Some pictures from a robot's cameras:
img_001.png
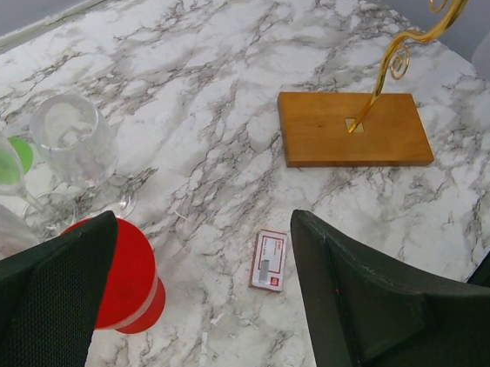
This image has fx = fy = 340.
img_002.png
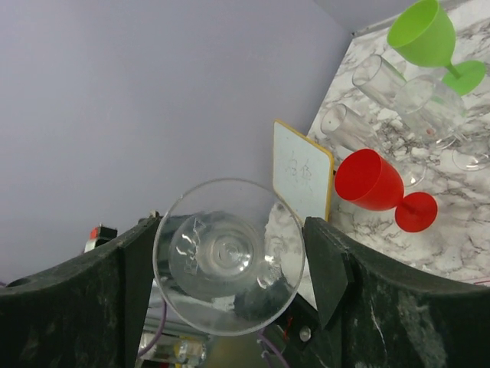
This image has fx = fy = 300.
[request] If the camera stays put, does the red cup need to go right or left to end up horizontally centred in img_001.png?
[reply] Right
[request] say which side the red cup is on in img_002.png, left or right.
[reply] Right
